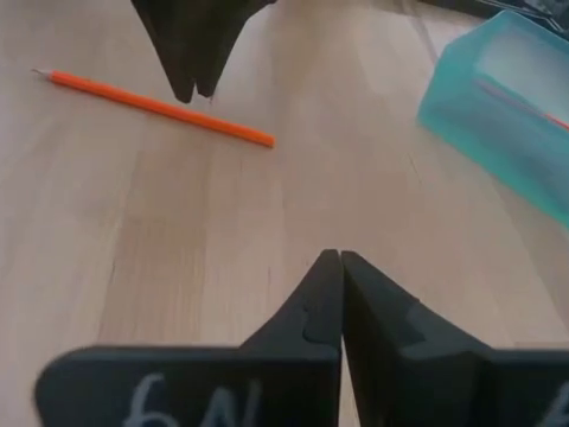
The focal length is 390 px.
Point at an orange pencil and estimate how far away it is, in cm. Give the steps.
Position in the image: (59, 77)
Edge pixels: (35, 70), (274, 142)
Size in pixels = √((274 - 35)² + (142 - 70)²) = 250 px
Physical size ≈ 18.1 cm
Distance from the camera = focal length · physical size / size in pixels = 390 · 18.1 / 250 = 28.2 cm
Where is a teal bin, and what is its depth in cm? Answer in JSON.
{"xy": [503, 95], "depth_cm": 30.5}
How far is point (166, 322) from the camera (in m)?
0.190
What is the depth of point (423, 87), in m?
0.414
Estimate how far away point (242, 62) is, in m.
0.352
